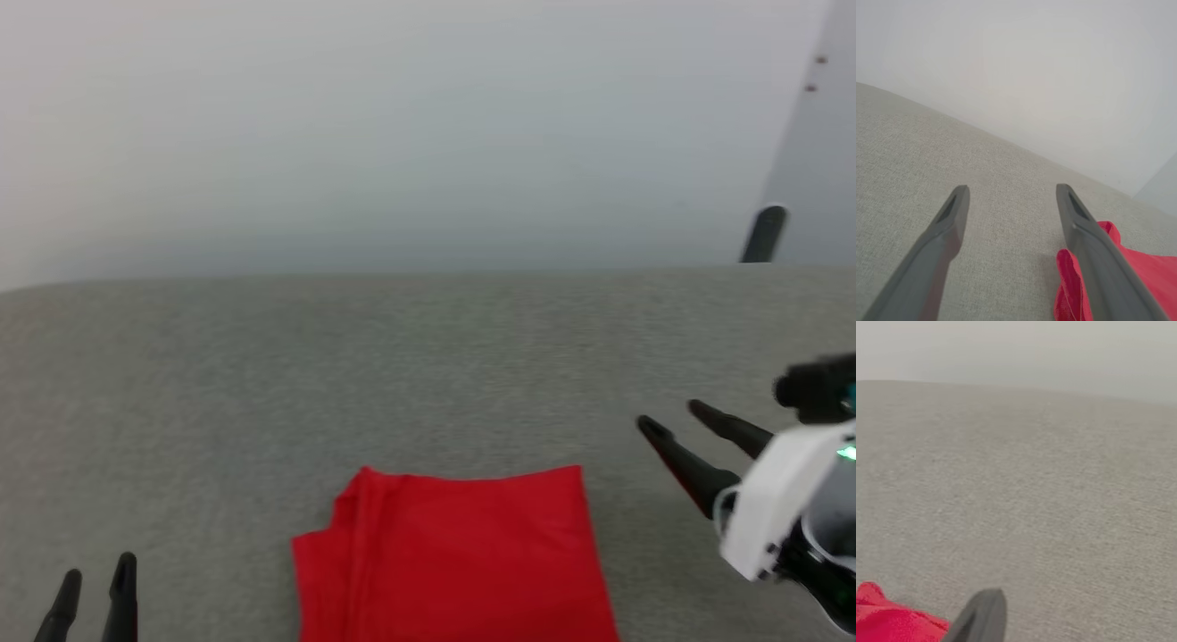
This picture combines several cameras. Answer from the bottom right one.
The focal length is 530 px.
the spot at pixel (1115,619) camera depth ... 0.288 m
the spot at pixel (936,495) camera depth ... 0.436 m
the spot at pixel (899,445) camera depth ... 0.524 m
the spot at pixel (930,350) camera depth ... 0.834 m
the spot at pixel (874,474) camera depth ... 0.494 m
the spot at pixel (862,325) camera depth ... 0.873 m
